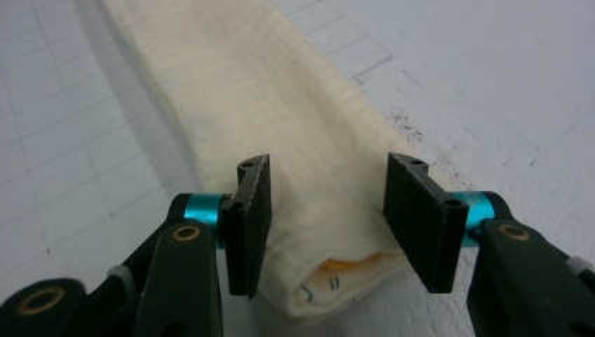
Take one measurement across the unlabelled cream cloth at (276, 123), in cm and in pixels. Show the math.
True size ≈ 7.5 cm
Endpoints: (196, 169), (349, 83)
Apparent size = sqrt((349 - 196)^2 + (169 - 83)^2) = 176 px
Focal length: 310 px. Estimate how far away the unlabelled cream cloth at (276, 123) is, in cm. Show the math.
Distance = focal length * true size / apparent size = 310 * 7.5 / 176 = 13.2 cm
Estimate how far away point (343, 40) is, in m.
0.158
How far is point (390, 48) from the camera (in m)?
0.153
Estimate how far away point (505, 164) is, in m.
0.119
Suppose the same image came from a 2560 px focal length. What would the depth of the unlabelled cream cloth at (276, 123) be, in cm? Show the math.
Distance = focal length * true size / apparent size = 2560 * 7.5 / 176 = 109.1 cm
